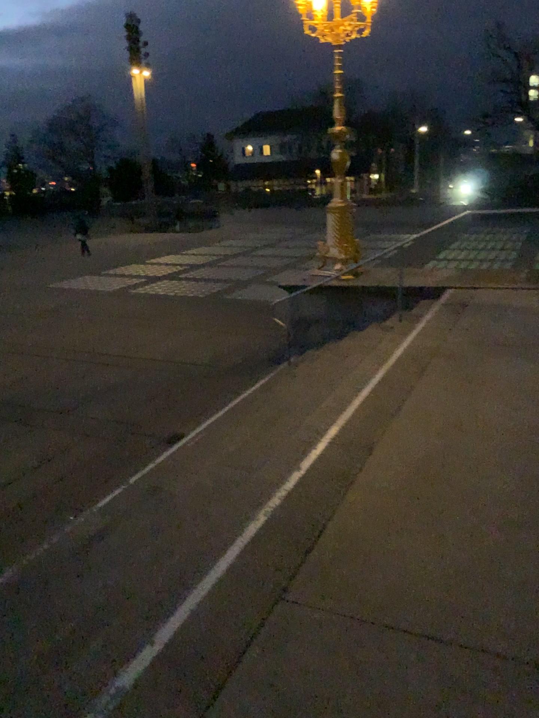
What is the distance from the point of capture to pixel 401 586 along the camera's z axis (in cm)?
224

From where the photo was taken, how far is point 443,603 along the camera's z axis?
2143 millimetres

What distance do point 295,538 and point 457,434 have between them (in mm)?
1341

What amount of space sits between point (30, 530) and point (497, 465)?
11.6 ft

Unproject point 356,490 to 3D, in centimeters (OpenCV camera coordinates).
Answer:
(43, 69, 293)

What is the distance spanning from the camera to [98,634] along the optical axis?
2.31 metres

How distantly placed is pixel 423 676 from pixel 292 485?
1.26 metres

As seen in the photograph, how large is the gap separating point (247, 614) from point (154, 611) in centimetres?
40

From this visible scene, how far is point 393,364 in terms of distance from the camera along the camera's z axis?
4.76 metres

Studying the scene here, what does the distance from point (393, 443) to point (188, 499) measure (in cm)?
126

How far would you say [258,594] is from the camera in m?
2.25

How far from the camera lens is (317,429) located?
3.84 m

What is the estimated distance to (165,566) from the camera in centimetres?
273

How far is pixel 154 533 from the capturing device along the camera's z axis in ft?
10.7

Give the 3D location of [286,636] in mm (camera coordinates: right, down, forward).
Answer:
(61, 972, 2035)

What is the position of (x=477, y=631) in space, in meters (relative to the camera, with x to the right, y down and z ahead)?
(0.70, 0.94, 2.01)

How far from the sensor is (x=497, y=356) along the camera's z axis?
15.3 ft
